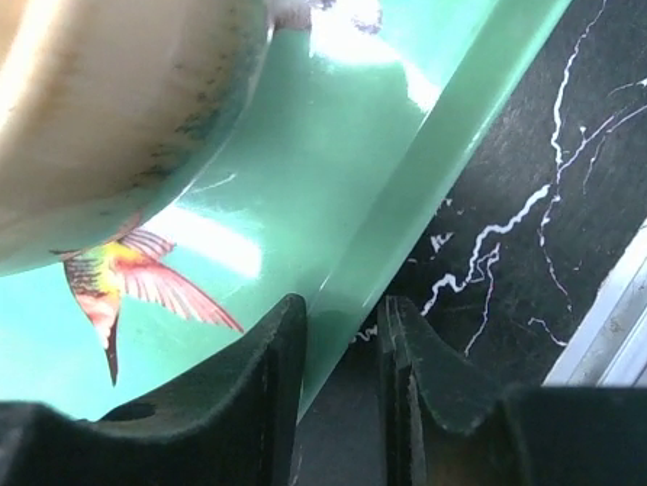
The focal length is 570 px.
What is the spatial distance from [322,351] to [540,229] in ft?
0.21

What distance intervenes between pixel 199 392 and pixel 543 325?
0.324 ft

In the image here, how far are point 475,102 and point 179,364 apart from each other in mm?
101

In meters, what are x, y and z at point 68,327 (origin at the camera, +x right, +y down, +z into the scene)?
(-0.066, 0.022, 0.155)

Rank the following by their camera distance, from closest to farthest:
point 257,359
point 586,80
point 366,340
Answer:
1. point 257,359
2. point 586,80
3. point 366,340

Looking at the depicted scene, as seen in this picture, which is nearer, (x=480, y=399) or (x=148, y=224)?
(x=480, y=399)

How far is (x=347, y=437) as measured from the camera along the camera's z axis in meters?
0.16

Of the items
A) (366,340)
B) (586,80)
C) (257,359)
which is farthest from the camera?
(366,340)

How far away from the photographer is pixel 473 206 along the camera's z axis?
139mm

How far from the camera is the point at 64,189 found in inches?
3.16

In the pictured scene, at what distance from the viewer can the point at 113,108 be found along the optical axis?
0.253ft

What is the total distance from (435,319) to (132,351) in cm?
8.0

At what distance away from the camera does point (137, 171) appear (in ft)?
0.29

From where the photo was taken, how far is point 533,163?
13.5 cm

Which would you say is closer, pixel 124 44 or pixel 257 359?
pixel 124 44

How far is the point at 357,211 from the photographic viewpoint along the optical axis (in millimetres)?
141

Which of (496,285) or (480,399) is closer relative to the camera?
(480,399)

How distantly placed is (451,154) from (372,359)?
0.06m

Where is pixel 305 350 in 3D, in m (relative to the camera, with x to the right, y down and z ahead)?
(-0.005, 0.028, 0.151)

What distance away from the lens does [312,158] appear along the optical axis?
138 mm

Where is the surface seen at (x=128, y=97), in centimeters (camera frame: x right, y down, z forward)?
(-2.6, -1.9, 7.8)

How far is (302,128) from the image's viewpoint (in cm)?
13.7

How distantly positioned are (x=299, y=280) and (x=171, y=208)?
0.04m
